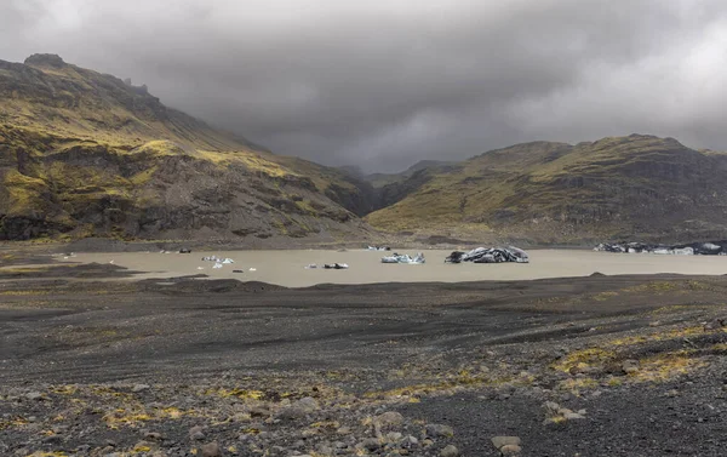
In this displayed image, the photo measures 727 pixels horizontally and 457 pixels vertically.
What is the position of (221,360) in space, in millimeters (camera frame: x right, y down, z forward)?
(-4575, 4244, 14805)

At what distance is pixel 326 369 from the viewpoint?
13219mm

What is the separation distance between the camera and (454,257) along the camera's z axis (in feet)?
242

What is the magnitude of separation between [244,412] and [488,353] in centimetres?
820

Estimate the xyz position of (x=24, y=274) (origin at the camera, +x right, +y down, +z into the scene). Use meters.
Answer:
(-37.10, 5.04, 50.47)

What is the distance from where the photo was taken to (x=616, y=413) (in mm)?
7031

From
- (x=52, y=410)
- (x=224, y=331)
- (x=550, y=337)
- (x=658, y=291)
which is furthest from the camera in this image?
(x=658, y=291)

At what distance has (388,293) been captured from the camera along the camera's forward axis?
33.6 meters

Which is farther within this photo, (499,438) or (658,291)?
(658,291)

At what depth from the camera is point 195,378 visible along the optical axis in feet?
40.2

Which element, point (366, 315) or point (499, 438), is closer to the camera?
point (499, 438)

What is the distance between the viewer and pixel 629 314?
2095cm

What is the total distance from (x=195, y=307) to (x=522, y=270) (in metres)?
41.6

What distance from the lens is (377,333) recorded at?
1889 centimetres

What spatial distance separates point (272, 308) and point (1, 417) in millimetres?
17844

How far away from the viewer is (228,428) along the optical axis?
748 cm

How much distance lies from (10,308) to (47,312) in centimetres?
325

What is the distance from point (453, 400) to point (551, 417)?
6.53ft

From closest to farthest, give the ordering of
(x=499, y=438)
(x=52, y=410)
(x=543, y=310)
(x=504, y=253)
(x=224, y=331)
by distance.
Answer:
1. (x=499, y=438)
2. (x=52, y=410)
3. (x=224, y=331)
4. (x=543, y=310)
5. (x=504, y=253)

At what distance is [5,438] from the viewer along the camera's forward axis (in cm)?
721

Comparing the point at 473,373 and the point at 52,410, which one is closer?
the point at 52,410

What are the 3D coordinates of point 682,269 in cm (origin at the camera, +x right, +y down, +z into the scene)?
(4372, 564, 6309)

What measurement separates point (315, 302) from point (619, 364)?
20271 mm
